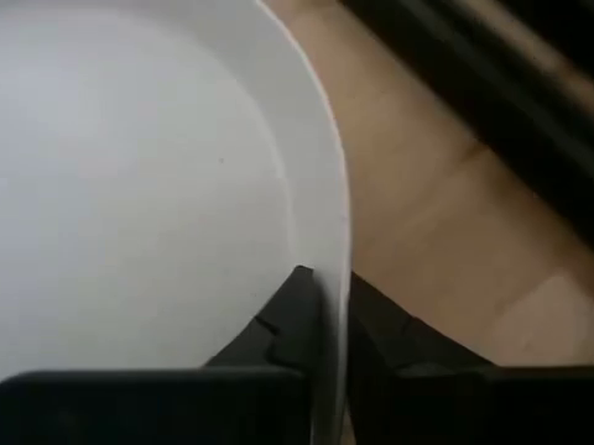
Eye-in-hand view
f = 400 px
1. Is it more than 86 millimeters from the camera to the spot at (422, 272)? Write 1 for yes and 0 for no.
1
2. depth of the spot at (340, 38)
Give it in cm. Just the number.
16.3
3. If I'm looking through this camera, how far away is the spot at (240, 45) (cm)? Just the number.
13.3
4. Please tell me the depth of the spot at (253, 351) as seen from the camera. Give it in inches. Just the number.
2.5
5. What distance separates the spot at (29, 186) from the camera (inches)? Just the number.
5.1
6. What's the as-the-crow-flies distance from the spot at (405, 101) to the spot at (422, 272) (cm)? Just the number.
6.5
